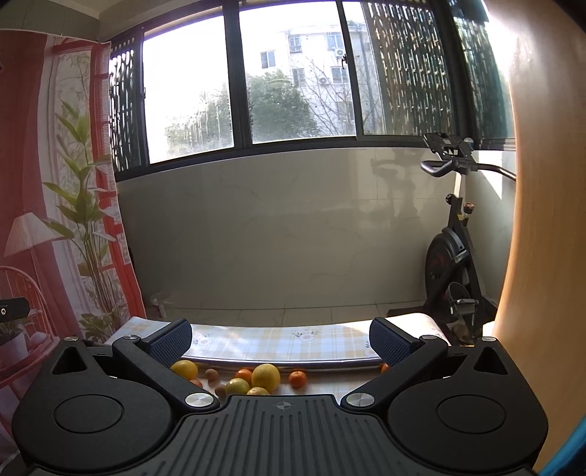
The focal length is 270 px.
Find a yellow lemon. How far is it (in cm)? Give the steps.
Position in the image: (265, 375)
Edges: (252, 372), (280, 382)
Size in the image = √((280 - 252)² + (382 - 372)²) = 30 px
Actual size ≈ 5.6 cm
Depth = focal length × actual size / size in the image = 270 × 5.6 / 30 = 50.4 cm
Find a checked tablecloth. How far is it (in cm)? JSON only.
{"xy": [278, 344], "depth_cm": 66.0}
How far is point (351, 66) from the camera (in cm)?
136.3
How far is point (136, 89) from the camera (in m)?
1.557
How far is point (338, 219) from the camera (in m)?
1.565
